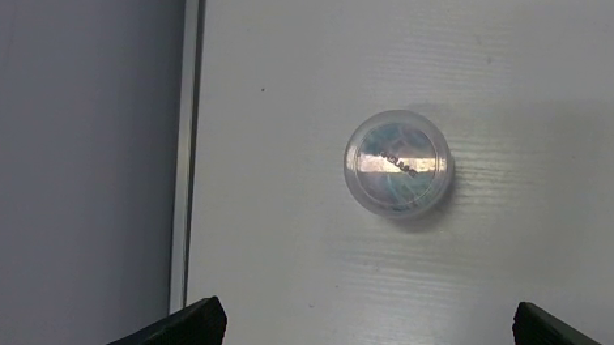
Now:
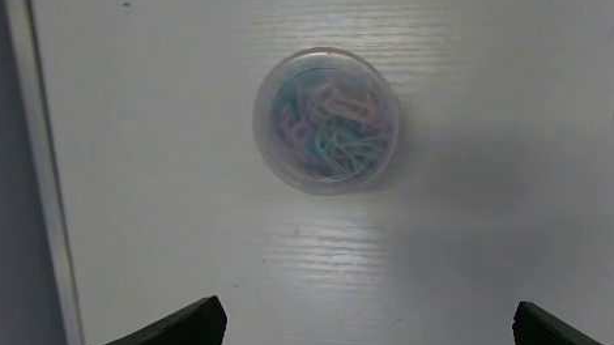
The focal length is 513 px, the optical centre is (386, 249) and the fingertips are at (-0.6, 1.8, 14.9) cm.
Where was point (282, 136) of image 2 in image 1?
[364, 173]
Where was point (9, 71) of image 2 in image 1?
[172, 135]
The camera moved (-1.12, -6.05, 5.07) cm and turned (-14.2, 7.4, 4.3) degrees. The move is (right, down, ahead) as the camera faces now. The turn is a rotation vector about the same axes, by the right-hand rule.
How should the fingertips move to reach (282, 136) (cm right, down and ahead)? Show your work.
Same point in image 1: (364, 173)
Lens distortion: small
Corrected for the turn = (364, 173) rotated by (14.2, -7.4, -4.3) degrees = (281, 38)
Shift in y = 38 - 136 = -98 px
Pixels from centre = 38 - 249 = -211 px
Depth = (focal length * move down - pixels from centre * move ahead) / shift = (513 * (-6.05) - (-211) * 5.07) / (-98) = (-3103.65 - (-1069.77)) / (-98) = -2033.88 / (-98) = 20.8 cm
Right of the camera = (x - centre x) * depth / focal length = (282 - 386) * 20.8 / 513 = -4.2 cm
Down from the camera = (y - centre y) * depth / focal length = (136 - 249) * 20.8 / 513 = -4.6 cm
Offset = (right, down, depth) - fingertips = (-4.2, -4.6, 20.8) - (-0.6, 1.8, 14.9) = (-3.6, -6.4, 5.9) cm
If I closed now, would that point be between the fingertips? no
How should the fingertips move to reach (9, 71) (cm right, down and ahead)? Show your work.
Same point in image 1: (172, 135)
Lens distortion: small
Corrected for the turn = (172, 135) rotated by (14.2, -7.4, -4.3) degrees = (49, -1)
Shift in y = -1 - 71 = -72 px
Pixels from centre = -1 - 249 = -250 px
Depth = (focal length * move down - pixels from centre * move ahead) / shift = (513 * (-6.05) - (-250) * 5.07) / (-72) = (-3103.65 - (-1267.5)) / (-72) = -1836.15 / (-72) = 25.5 cm
Right of the camera ~ -19.0 cm
Down from the camera ~ -8.9 cm
Offset = (right, down, depth) - fingertips = (-19.0, -8.9, 25.5) - (-0.6, 1.8, 14.9) = (-18.4, -10.7, 10.6) cm
If I closed now, would that point be between the fingertips? no
